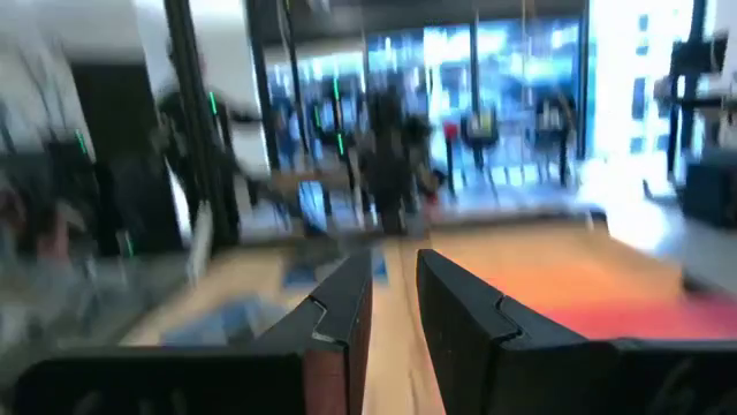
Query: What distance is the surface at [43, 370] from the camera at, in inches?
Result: 1.3 in.
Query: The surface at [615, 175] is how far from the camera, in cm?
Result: 388.1 cm.
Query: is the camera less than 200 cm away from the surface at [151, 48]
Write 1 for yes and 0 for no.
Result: 0
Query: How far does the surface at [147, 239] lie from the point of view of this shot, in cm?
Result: 86.1 cm.
